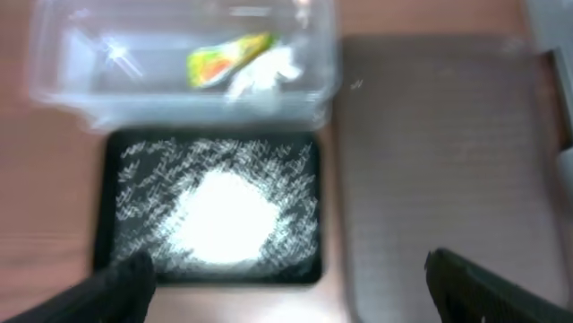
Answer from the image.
Measured end to end, the black tray is approximately 0.284 meters.
The width of the black tray is 0.194 meters.
Looking through the camera, the black tray is about 0.388 meters away.
